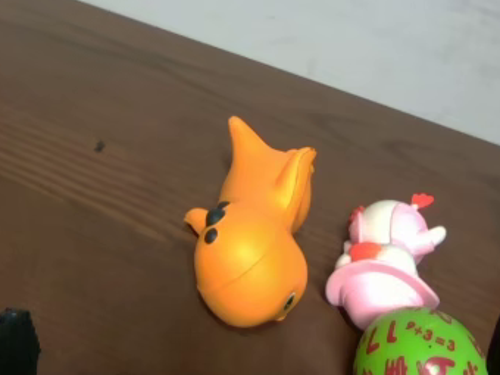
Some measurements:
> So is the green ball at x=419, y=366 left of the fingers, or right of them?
Right
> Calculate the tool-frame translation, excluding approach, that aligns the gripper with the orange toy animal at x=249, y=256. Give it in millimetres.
Left by 3 millimetres, down by 81 millimetres
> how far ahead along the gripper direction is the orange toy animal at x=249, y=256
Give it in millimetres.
136 millimetres
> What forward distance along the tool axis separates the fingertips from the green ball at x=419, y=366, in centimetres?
8.8 centimetres
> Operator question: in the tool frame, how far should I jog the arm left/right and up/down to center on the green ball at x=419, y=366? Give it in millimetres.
Right by 77 millimetres, down by 109 millimetres
